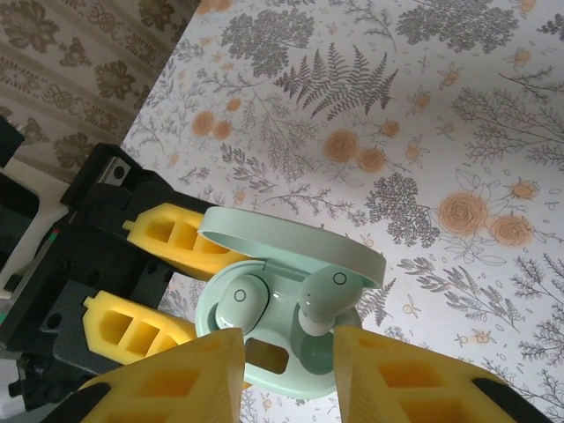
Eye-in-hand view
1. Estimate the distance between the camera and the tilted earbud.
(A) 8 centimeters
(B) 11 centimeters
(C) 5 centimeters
B
